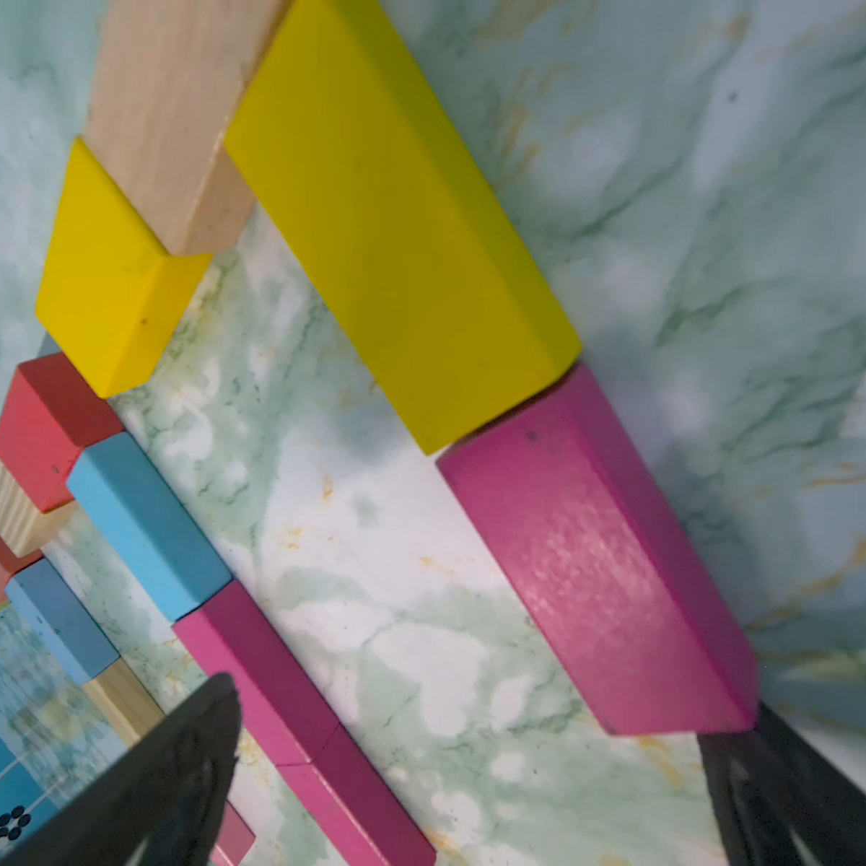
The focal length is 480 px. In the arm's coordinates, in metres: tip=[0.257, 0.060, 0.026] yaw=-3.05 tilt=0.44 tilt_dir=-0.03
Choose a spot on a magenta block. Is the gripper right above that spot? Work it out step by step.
Magenta block: pixel (602, 554)
Going straight down, the gripper lands at: (501, 617)
Error right in the picture ~ 0.022 m
Error up in the picture ~ 0.036 m
Picture right, in the arm's axes = (cos(yaw), sin(yaw)) = (cos(-3.05), sin(-3.05)) = (-0.996, -0.091)
Picture up, in the arm's axes = (-sin(yaw), cos(yaw)) = (0.091, -0.996)
Move = error right * picture right + error up * picture up = 0.022 * (-0.996, -0.091) + 0.036 * (0.091, -0.996) = (-0.019, -0.038) m
Goal = tip + move = (0.257, 0.060) + (-0.019, -0.038) = (0.238, 0.022) m
Distance to move = sqrt((-0.019)**2 + (-0.038)**2) = 0.042 m
Lined up (within 0.02 m)? 0.042 >= 0.02, so no
